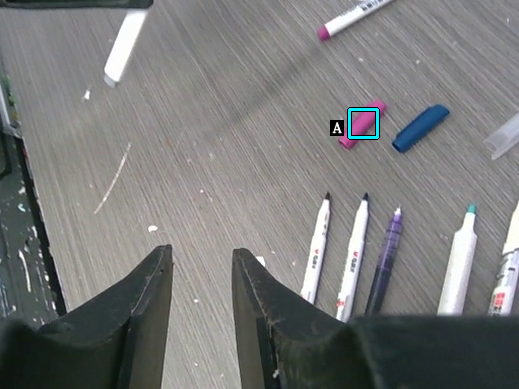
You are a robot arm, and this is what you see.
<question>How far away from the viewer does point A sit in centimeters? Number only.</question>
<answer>30.1</answer>
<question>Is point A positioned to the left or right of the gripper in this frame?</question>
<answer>right</answer>
